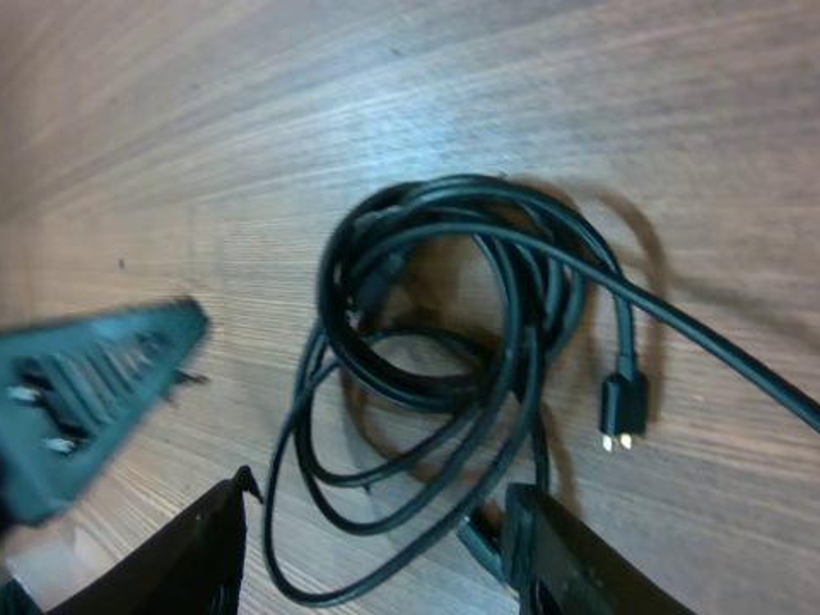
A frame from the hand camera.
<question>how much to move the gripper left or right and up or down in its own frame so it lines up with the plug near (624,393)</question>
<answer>right by 81 mm, down by 33 mm</answer>
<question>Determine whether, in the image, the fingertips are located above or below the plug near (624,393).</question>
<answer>below</answer>
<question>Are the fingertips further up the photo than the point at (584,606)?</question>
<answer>yes</answer>
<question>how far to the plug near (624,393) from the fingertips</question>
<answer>around 123 mm</answer>
